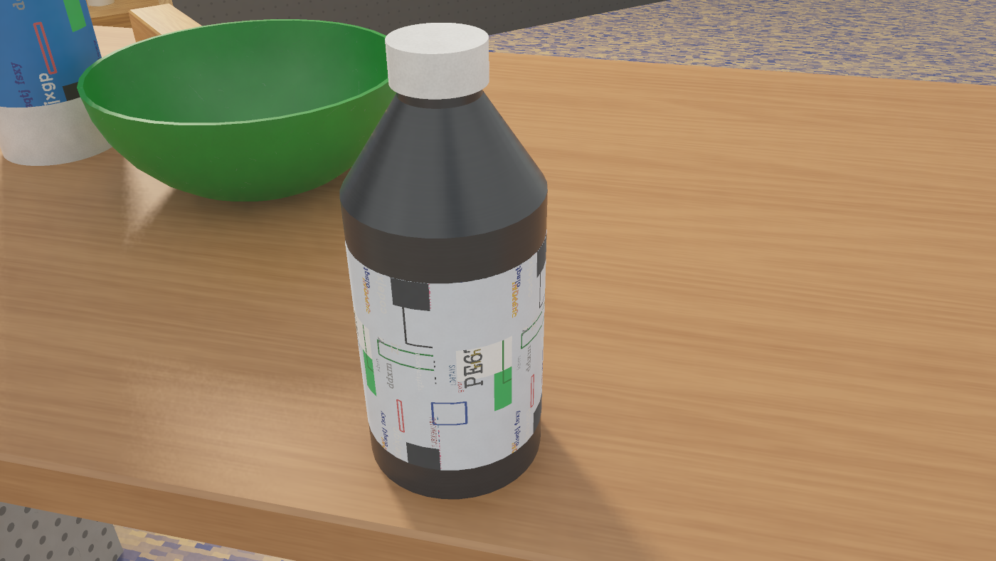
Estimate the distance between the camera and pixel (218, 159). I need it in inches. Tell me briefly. Roughly 16.6 inches.
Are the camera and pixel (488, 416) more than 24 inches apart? Nope.
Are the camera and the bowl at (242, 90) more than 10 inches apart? Yep.
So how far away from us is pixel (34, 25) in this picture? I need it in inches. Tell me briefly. About 19.3 inches.
